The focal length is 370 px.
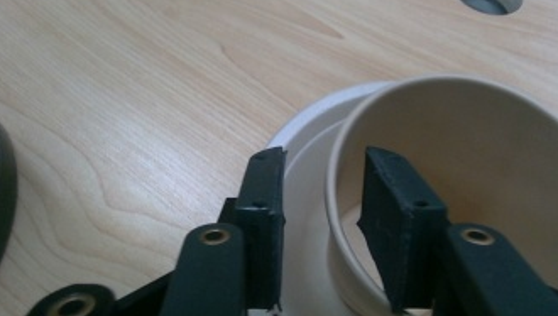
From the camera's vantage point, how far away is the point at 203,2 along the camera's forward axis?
248 millimetres

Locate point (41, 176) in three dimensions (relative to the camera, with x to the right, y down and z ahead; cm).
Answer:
(-11.7, 0.9, 18.5)

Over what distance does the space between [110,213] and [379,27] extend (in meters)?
0.194

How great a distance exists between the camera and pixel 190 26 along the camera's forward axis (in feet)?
0.777

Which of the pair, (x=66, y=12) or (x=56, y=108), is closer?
(x=56, y=108)

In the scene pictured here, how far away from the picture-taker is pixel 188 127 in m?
0.200

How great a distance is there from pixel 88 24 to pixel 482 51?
253 mm

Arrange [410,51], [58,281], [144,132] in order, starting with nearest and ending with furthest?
[58,281], [144,132], [410,51]

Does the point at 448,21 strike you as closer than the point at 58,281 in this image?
No

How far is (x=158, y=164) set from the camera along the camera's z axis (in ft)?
0.621

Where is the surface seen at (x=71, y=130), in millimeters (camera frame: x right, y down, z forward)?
(-109, -14, 198)

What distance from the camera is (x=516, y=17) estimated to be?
246 mm

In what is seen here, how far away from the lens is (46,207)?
0.583 ft

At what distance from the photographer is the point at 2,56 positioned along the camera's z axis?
222mm

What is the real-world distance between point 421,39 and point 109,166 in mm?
201

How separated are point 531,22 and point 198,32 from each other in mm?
226

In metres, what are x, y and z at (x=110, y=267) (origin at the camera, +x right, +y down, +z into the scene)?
(-0.074, 0.048, 0.165)

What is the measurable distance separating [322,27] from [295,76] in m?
0.046

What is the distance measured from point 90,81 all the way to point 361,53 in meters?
0.162

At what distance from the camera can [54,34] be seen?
0.760 ft

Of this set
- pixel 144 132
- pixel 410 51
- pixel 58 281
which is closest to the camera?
pixel 58 281

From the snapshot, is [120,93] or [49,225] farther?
[120,93]

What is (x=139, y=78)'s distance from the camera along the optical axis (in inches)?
8.49
